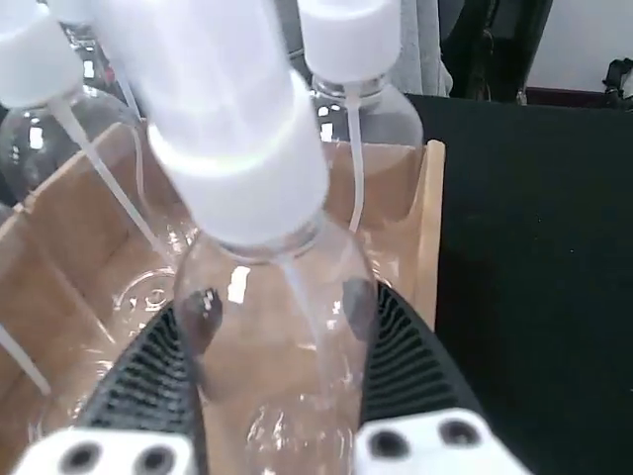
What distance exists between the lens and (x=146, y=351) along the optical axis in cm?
10.0

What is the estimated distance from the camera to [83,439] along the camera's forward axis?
7.6 cm

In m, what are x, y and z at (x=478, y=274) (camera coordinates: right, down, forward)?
(0.074, 0.019, 0.199)

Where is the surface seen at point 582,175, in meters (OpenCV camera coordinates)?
(0.142, -0.030, 0.238)

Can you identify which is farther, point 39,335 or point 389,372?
point 39,335

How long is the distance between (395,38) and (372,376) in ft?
0.258

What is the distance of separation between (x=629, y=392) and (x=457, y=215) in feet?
0.331

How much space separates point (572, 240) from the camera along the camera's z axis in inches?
8.20

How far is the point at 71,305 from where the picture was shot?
191mm

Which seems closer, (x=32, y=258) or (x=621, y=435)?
(x=621, y=435)

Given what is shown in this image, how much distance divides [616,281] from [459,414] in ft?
0.490

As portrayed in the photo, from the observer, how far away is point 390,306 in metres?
0.116

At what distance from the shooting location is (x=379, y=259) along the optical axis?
198 mm

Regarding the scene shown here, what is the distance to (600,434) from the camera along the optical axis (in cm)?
15.0

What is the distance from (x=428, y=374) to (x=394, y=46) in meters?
0.076

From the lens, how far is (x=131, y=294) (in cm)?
19.7

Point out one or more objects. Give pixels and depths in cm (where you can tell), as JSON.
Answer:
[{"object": "bottle", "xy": [265, 272]}, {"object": "box", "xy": [432, 233], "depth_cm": 15.1}]
